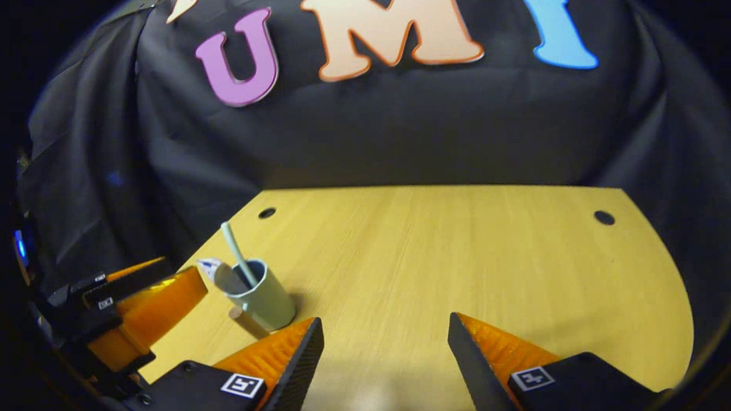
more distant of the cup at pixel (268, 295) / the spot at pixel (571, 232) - The spot at pixel (571, 232).
